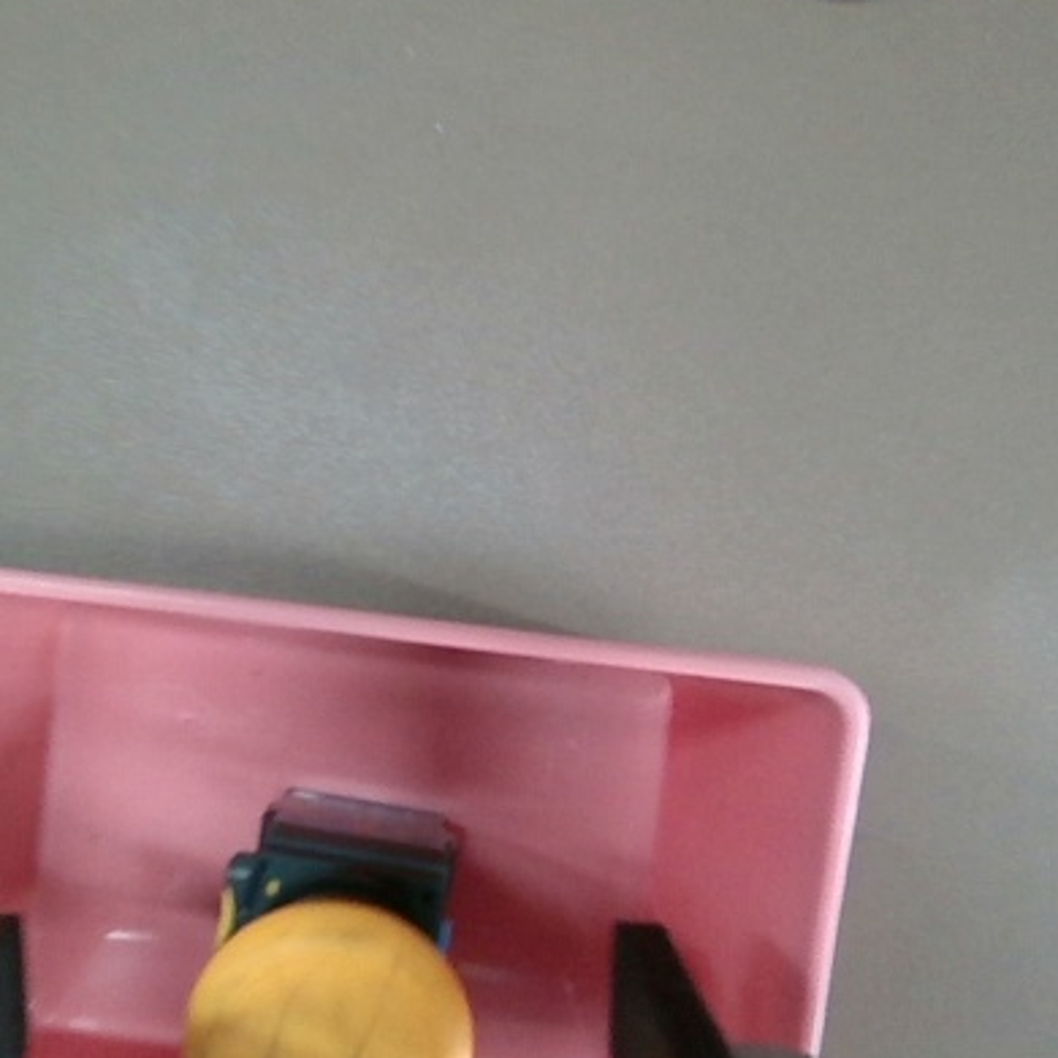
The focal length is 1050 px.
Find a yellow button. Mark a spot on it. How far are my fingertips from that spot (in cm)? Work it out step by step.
Where the fingertips would meet: at (328, 953), depth ~ 16.4 cm
Yellow button: at (326, 1021), depth ~ 13.6 cm
Forward = object depth - fingertip depth = 13.6 - 16.4 = -2.8 cm
Right of the fingertips ~ 0.2 cm
Down from the fingertips ~ -0.1 cm
Straight-line distance = sqrt(forward**2 + right**2 + down**2) = sqrt((-2.8)**2 + 0.2**2 + (-0.1)**2) = 2.8 cm
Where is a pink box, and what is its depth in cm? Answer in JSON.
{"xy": [61, 750], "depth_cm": 21.4}
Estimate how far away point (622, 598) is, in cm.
21.6
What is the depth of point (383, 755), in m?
0.21
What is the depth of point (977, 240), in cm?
21.4
